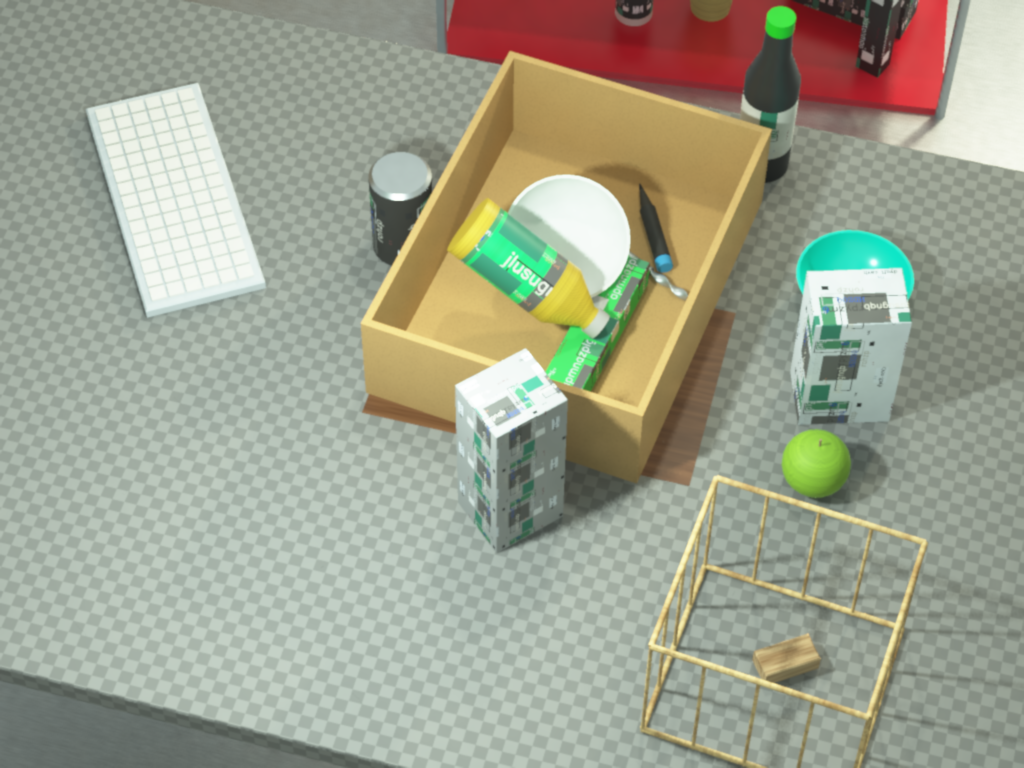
| nearer to lens (the marker at (654, 233) / the box at (511, 449)) | the box |
| point (785, 38) depth estimate | 2.54 meters |
| camera depth of the bowl at (578, 225) | 2.59 meters |
| depth to point (963, 307) | 2.61 meters |
| the block at (786, 659) camera depth | 2.33 meters |
